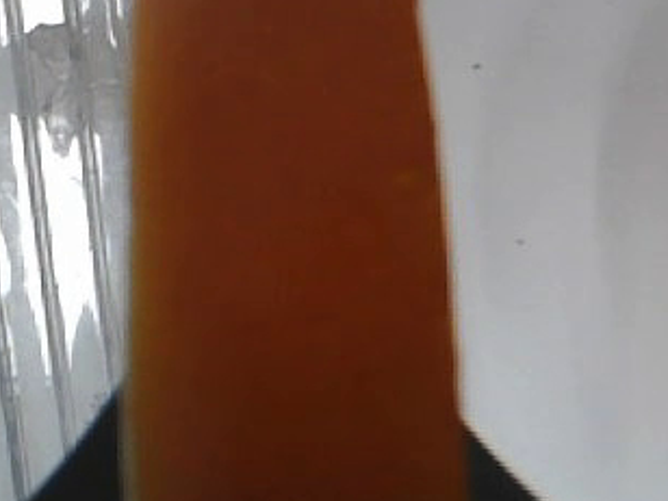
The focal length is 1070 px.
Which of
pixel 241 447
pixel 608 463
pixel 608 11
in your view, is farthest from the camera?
pixel 608 463

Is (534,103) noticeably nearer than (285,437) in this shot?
No

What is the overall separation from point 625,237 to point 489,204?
0.031 meters

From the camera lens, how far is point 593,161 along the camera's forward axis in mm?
230

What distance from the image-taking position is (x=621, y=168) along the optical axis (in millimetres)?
232

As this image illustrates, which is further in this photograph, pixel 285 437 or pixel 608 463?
pixel 608 463

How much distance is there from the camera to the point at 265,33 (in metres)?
0.062

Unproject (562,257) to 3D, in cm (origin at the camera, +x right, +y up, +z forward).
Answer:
(4.9, -0.1, 23.7)

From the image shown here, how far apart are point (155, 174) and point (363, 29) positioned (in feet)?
0.050

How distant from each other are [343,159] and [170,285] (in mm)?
12

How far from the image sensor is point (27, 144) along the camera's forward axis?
21.4 cm

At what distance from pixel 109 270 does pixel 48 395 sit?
31 millimetres

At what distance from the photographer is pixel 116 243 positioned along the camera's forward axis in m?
0.224

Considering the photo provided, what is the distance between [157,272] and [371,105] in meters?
0.016

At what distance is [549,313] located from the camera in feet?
0.789

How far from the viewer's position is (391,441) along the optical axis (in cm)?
6.3

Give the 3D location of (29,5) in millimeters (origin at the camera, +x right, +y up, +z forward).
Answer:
(-60, 48, 206)

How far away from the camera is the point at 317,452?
6.2 cm

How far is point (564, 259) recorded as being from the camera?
0.237 m

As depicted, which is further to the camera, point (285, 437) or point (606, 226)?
point (606, 226)

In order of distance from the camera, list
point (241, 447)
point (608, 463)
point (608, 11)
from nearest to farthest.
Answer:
1. point (241, 447)
2. point (608, 11)
3. point (608, 463)

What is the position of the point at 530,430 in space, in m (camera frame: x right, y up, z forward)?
(0.043, -0.040, 0.249)
